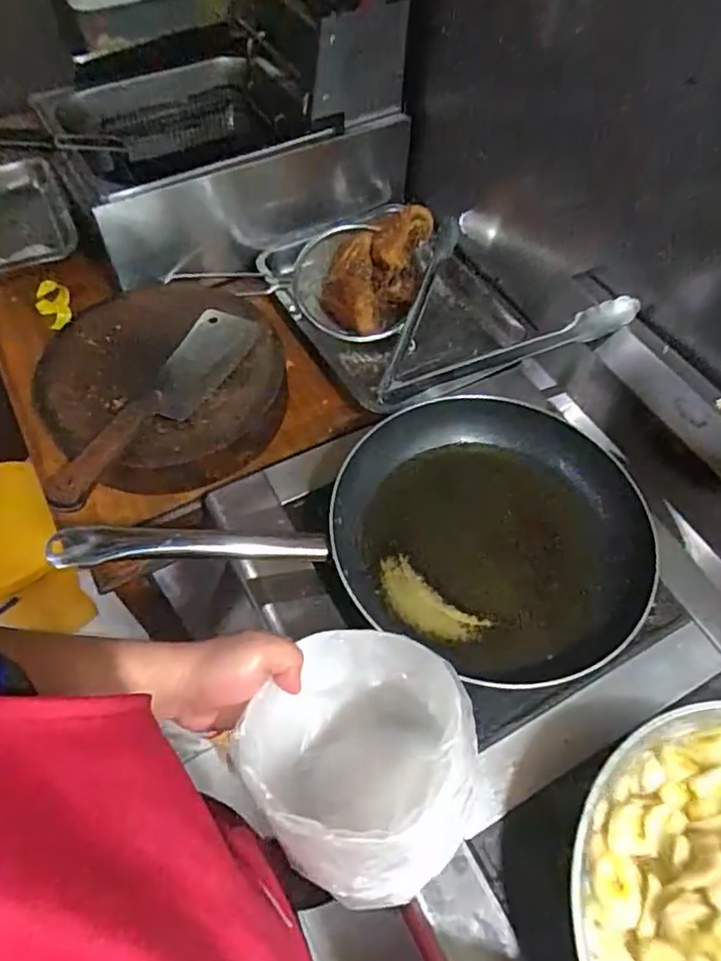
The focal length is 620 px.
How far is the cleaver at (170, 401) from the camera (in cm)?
68.4
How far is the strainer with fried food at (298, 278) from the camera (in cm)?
84.6
